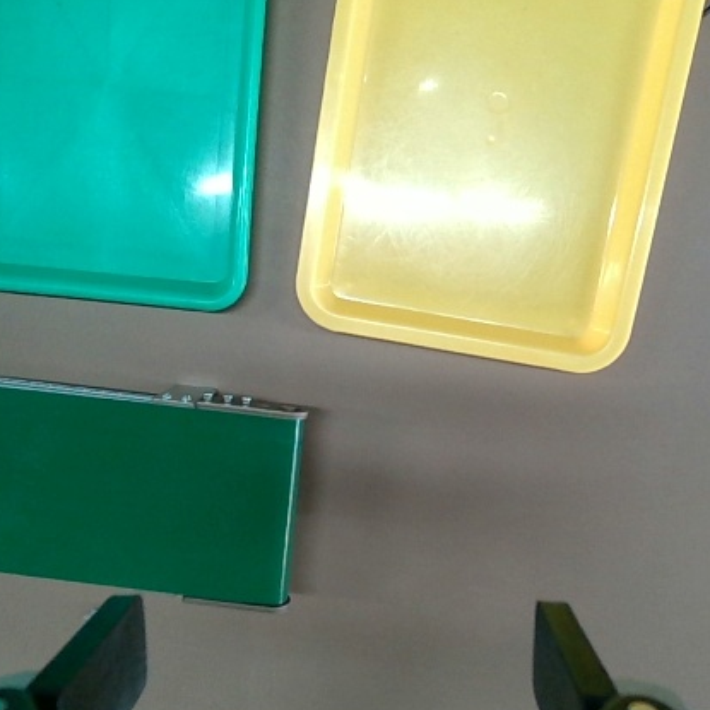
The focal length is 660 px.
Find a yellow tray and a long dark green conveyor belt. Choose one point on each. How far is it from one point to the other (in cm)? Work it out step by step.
Yellow tray: pixel (497, 151), depth ~ 52.3 cm
Long dark green conveyor belt: pixel (62, 485), depth ~ 50.0 cm
Difference in the image plane ~ 42.3 cm
Depth difference = 52.3 - 50.0 = 2.3 cm
Straight-line distance = sqrt(difference in the image plane**2 + depth difference**2) = sqrt(42.3**2 + 2.3**2) = 42.4 cm
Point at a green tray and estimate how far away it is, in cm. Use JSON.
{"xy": [94, 136], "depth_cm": 52.8}
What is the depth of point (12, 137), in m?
0.530
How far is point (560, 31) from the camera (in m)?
0.508
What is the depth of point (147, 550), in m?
0.507
